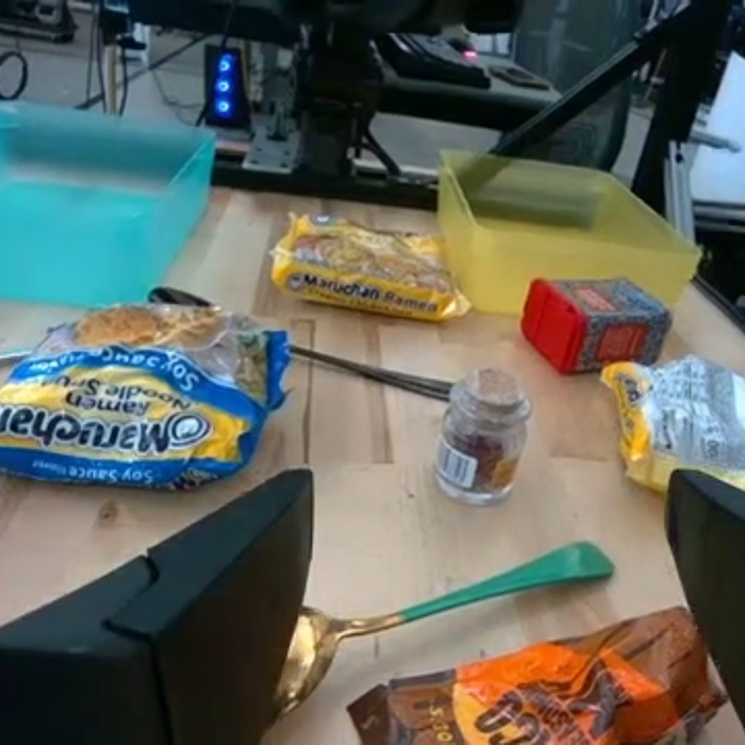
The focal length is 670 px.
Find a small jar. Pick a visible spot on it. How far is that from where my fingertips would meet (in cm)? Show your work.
Where the fingertips would meet: pixel (498, 496), depth ≈ 11.0 cm
Small jar: pixel (481, 431), depth ≈ 30.9 cm
Forward = object depth − fingertip depth = 30.9 − 11.0 = 19.9 cm
Right of the fingertips ≈ 1.0 cm
Down from the fingertips ≈ 0.5 cm
Total distance = √(forward² + right² + down²) = √(19.9² + 1.0² + 0.5²) = 19.9 cm
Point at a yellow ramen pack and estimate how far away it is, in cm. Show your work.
Position in the image: (369, 270)
Edge pixels: (274, 250), (453, 283)
Span in pixels = √((453 − 274)² + (283 − 250)²) = 182 px
Actual span ≈ 12.8 cm
Depth = focal length × actual span / span in pixels = 670 × 12.8 / 182 = 47.1 cm
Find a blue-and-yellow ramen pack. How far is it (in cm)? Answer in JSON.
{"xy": [108, 398], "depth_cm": 30.2}
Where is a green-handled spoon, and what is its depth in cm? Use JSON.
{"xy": [472, 597], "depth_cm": 26.4}
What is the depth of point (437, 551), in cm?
29.8
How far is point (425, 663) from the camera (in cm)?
24.8
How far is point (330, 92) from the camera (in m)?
0.65
